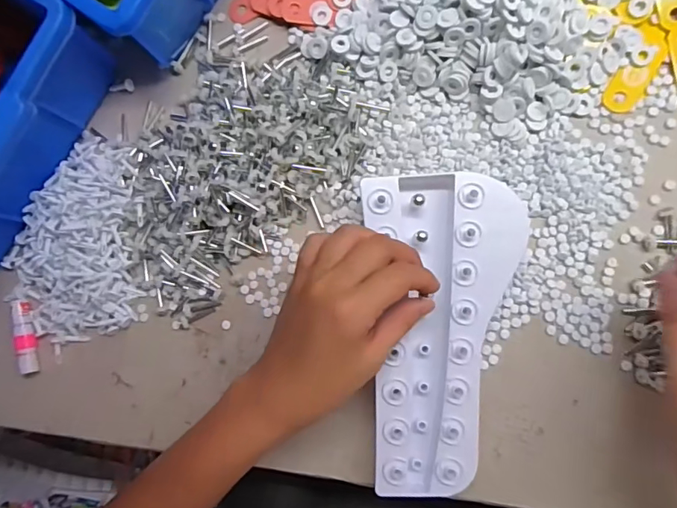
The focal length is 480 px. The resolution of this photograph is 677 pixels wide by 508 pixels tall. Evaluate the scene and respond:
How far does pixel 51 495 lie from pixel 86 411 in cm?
55.9

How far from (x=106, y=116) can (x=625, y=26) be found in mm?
435

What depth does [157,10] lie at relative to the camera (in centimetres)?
35.5

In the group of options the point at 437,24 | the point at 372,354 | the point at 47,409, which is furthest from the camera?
the point at 47,409

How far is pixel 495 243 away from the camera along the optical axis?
35.3 centimetres

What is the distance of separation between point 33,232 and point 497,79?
1.332ft

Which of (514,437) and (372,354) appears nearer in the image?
(372,354)

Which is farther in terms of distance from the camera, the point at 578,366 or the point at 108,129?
the point at 108,129

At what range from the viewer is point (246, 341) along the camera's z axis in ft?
1.307

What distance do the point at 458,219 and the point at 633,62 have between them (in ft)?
0.607

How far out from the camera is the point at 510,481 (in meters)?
0.369

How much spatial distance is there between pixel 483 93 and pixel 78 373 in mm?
412

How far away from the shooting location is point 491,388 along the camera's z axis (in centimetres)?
37.9

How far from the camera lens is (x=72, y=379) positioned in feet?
1.337

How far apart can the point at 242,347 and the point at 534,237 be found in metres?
0.249

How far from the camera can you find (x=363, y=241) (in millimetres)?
312

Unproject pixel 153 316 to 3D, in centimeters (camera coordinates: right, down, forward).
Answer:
(-16.0, 5.4, 40.6)

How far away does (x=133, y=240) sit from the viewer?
408 millimetres

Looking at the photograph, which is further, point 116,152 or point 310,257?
point 116,152

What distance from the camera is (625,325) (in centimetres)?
37.3

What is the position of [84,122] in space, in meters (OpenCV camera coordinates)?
(-0.226, -0.117, 0.414)

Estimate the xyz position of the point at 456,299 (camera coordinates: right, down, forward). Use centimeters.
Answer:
(8.4, 3.3, 35.2)

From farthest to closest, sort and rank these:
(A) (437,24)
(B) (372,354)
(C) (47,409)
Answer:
(C) (47,409), (A) (437,24), (B) (372,354)
